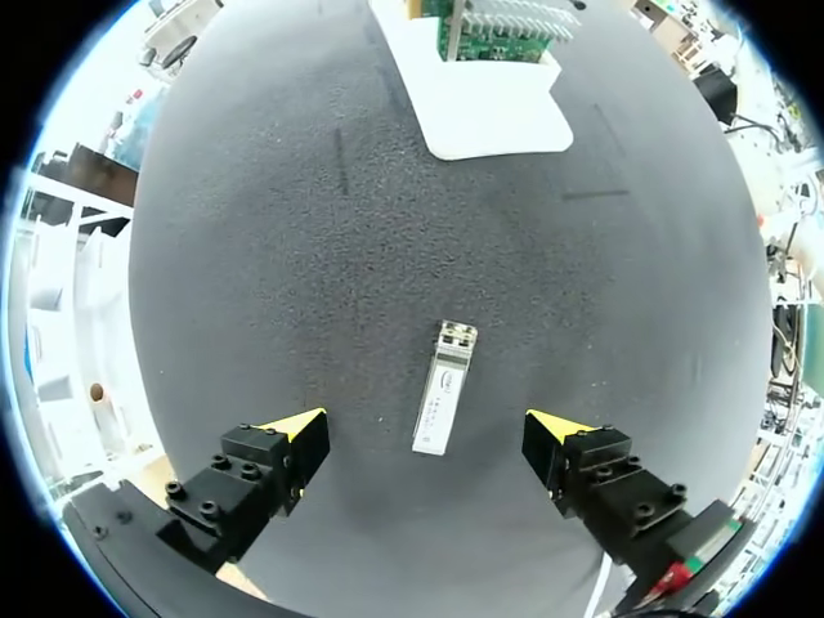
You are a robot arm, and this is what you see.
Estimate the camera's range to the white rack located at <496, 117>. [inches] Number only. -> 4.3
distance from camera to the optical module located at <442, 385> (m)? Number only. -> 0.105
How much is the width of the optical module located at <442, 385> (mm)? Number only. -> 14
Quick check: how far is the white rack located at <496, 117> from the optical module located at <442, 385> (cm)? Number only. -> 13.2
